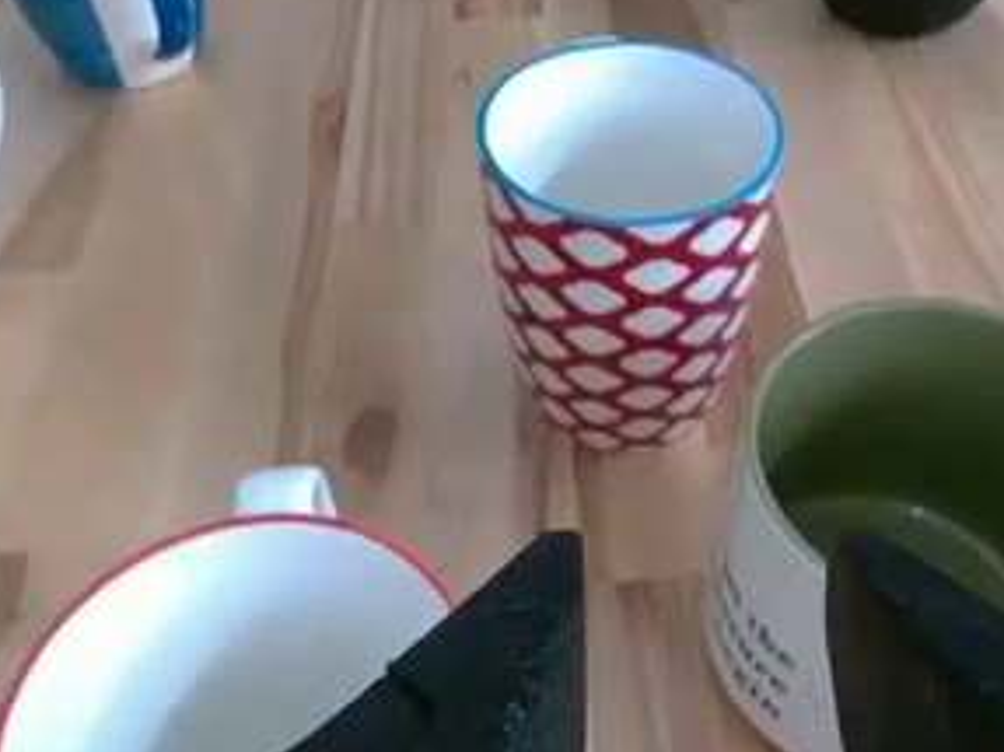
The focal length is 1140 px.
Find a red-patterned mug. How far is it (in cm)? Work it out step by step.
Pixel: (631, 131)
Edge pixels: (631, 43), (631, 445)
Size in pixels = 445 − 43 = 402 px
Physical size ≈ 12.2 cm
Depth = focal length × physical size / size in pixels = 1140 × 12.2 / 402 = 34.6 cm
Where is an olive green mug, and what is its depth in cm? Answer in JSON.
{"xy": [949, 435], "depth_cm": 31.5}
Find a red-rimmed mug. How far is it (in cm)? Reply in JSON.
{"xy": [218, 645], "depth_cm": 23.4}
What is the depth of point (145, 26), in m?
0.468
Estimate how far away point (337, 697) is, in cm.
24.5
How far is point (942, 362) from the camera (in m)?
0.296
